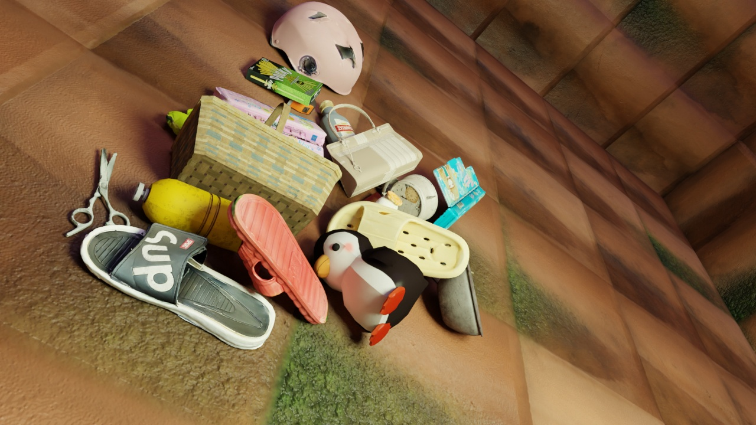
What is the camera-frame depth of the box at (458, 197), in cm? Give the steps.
Edge pixels: (450, 159), (450, 226)
Real size parallel to the image plane ~ 15.6 cm
Size in pixels = 226 - 159 = 67 px
Focal length ~ 540 px
Distance = focal length * real size / size in pixels = 540 * 15.6 / 67 = 125.7 cm
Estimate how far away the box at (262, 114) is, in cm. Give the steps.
Edge pixels: (216, 86), (322, 146)
Real size parallel to the image plane ~ 23.7 cm
Size in pixels = sqrt((322 - 216)**2 + (146 - 86)**2) = 122 px
Distance = focal length * real size / size in pixels = 540 * 23.7 / 122 = 104.9 cm
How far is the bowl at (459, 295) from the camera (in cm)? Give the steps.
Edge pixels: (468, 264), (481, 335)
Real size parallel to the image plane ~ 13.7 cm
Size in pixels = sqrt((481 - 468)**2 + (335 - 264)**2) = 72 px
Distance = focal length * real size / size in pixels = 540 * 13.7 / 72 = 102.8 cm
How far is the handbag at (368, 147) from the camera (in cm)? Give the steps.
Edge pixels: (326, 100), (364, 192)
Real size parallel to the image plane ~ 21.3 cm
Size in pixels = sqrt((364 - 326)**2 + (192 - 100)**2) = 100 px
Distance = focal length * real size / size in pixels = 540 * 21.3 / 100 = 115.0 cm
